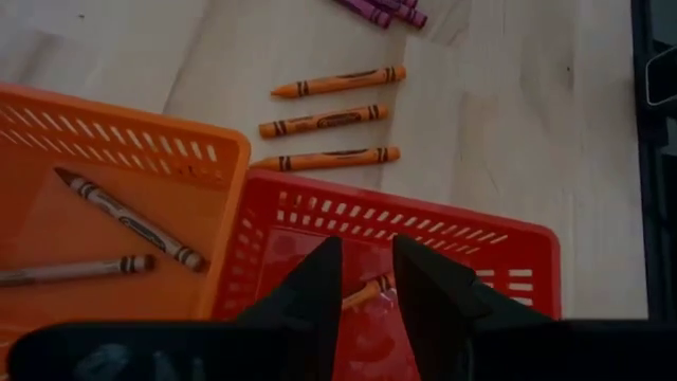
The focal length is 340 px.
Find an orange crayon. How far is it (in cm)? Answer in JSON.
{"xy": [388, 74], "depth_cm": 23.4}
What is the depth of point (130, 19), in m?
0.215
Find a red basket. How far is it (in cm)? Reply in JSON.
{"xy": [297, 210], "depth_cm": 17.5}
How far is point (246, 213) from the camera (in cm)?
15.9
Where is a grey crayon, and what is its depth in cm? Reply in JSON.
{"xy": [86, 188], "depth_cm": 18.1}
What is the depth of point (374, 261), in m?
0.203
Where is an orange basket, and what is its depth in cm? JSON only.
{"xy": [167, 163], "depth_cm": 17.7}
